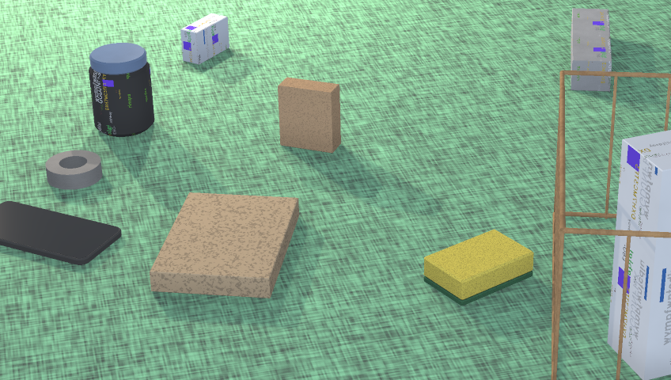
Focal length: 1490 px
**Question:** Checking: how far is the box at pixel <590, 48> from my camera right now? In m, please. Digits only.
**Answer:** 1.91

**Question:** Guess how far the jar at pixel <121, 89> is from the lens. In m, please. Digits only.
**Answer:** 1.77

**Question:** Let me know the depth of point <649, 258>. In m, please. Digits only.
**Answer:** 1.28

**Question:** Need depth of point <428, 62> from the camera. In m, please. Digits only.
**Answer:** 1.98

